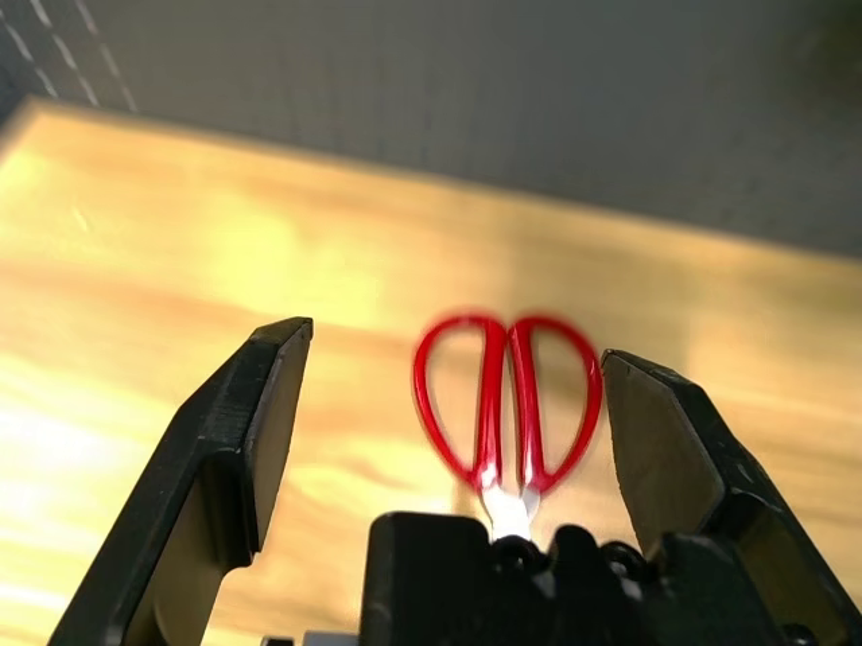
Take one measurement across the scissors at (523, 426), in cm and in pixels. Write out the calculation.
True size ≈ 7.3 cm
Edges: (424, 426), (594, 426)
Apparent size = 594 − 424 = 170 px
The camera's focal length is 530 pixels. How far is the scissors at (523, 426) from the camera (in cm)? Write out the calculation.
Depth = focal length × true size ÷ apparent size = 530 × 7.3 ÷ 170 = 22.8 cm
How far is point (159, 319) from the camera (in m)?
0.257
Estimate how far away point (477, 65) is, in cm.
22.4
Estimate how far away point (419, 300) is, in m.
0.260
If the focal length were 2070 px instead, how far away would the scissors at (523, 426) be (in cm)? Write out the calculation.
Depth = focal length × true size ÷ apparent size = 2070 × 7.3 ÷ 170 = 88.9 cm
